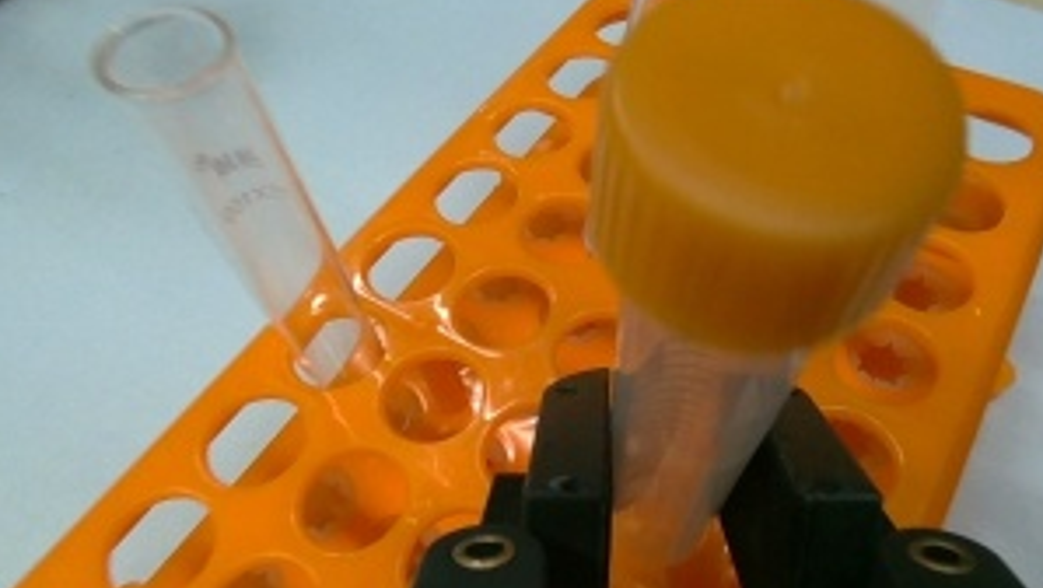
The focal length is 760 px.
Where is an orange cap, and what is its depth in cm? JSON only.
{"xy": [778, 138], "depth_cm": 3.9}
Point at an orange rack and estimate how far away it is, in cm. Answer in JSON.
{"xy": [250, 544], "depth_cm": 12.2}
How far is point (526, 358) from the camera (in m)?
0.139
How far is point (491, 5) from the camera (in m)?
0.281
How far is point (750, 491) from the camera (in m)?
0.084
